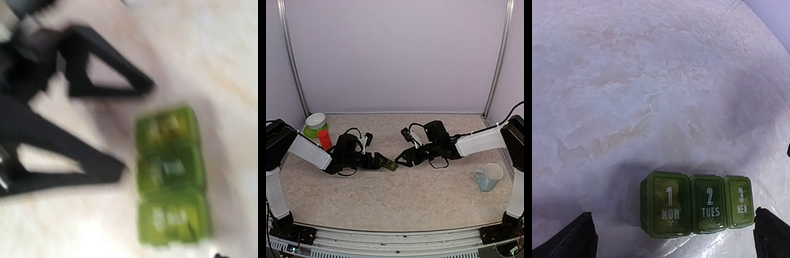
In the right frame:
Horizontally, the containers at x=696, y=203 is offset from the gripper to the right.
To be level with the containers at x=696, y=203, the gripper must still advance 2cm.
